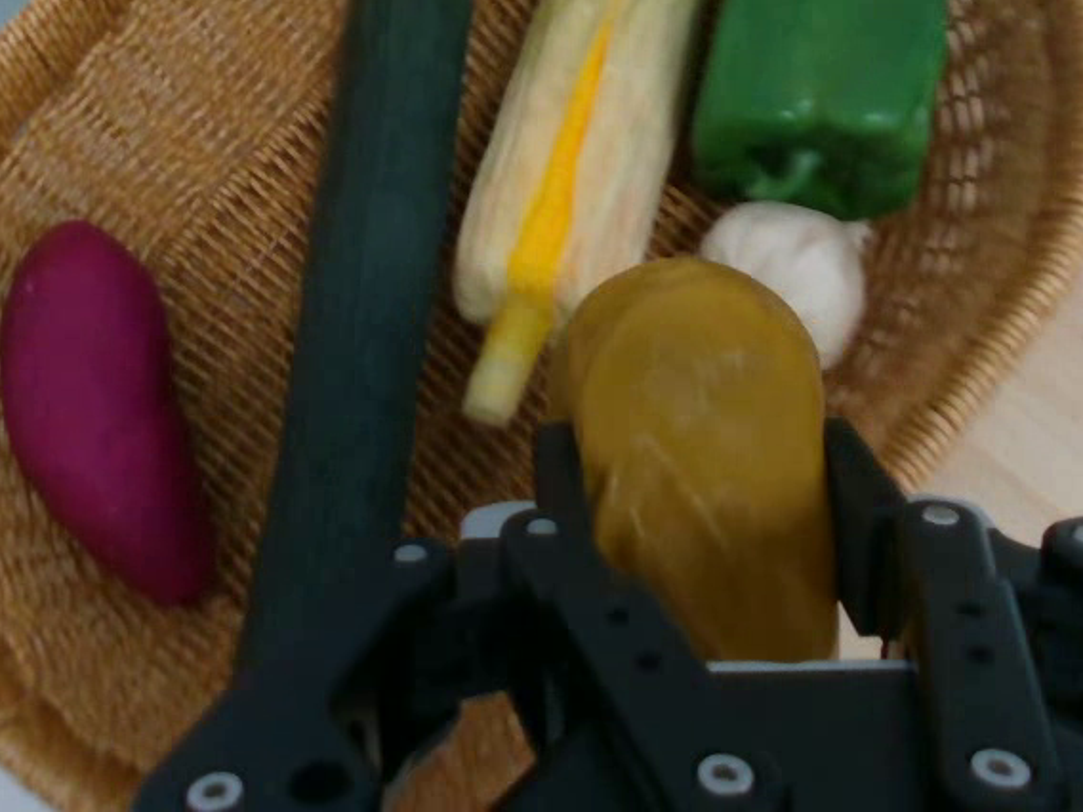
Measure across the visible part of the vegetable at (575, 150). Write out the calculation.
Physical size ~ 5.0 cm
Edge pixels: (496, 127), (665, 177)
Apparent size = sqrt((665 - 496)**2 + (177 - 127)**2) = 176 px
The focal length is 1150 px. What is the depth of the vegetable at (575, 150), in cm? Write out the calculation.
Distance from the camera = focal length * physical size / apparent size = 1150 * 5.0 / 176 = 32.7 cm
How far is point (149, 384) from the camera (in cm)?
32.8
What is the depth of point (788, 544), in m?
0.167
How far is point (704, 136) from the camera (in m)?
0.323
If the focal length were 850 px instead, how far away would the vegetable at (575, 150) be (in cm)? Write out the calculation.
Distance from the camera = focal length * physical size / apparent size = 850 * 5.0 / 176 = 24.1 cm
